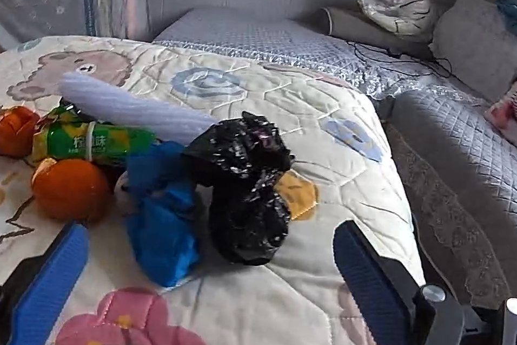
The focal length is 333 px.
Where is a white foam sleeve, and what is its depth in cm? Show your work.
Pixel: (136, 108)
Edge pixels: (129, 128), (139, 97)
Size in the image = √((139 - 129)² + (128 - 97)²) = 33 px
Real size ≈ 2.6 cm
Distance = focal length · real size / size in the image = 333 · 2.6 / 33 = 26.2 cm
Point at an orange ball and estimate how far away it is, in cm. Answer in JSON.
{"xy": [71, 189], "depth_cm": 23.1}
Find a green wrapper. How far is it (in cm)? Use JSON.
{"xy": [98, 142], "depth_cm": 25.8}
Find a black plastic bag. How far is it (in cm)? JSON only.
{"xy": [248, 187], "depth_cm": 19.6}
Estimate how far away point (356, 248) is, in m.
0.093
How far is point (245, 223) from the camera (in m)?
0.193
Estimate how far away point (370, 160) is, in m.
0.339
